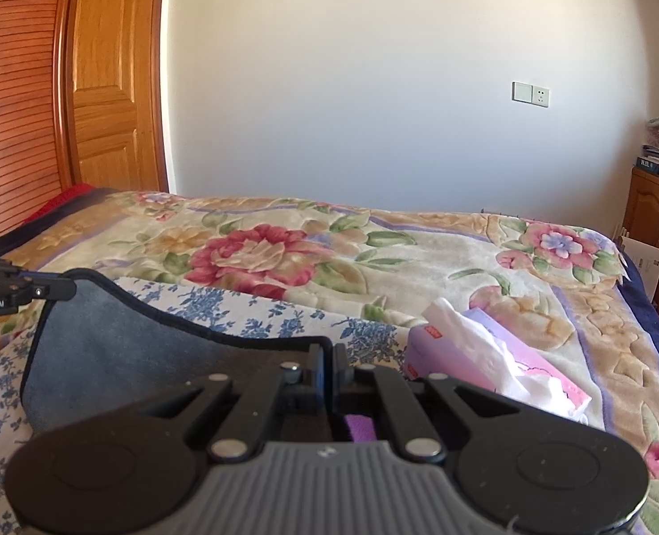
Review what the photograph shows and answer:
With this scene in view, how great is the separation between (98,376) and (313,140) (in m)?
1.49

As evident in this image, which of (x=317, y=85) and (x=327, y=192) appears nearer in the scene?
(x=317, y=85)

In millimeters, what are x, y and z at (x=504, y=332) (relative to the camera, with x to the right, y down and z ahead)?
(159, 58, 267)

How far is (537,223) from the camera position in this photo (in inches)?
26.22

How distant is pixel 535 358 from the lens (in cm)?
23.3

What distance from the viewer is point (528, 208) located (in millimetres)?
1290

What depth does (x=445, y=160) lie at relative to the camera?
1349 mm

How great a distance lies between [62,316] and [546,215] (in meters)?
1.64

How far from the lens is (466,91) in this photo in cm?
118.5

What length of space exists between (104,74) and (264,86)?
34.43 inches

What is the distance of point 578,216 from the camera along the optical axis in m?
1.21

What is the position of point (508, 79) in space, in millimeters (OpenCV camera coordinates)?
(764, -806, 1092)

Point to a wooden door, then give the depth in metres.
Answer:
(112, 84), 1.253 metres

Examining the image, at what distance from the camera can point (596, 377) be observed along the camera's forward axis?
11.29 inches

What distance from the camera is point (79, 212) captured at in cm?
71.4

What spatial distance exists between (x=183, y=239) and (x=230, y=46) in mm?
1323

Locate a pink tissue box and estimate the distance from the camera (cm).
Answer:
[496, 361], 20.2 cm

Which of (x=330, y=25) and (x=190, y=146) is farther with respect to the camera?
(x=190, y=146)

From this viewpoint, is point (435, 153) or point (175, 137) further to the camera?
point (175, 137)

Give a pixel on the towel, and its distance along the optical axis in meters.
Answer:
(117, 338), 0.201 meters
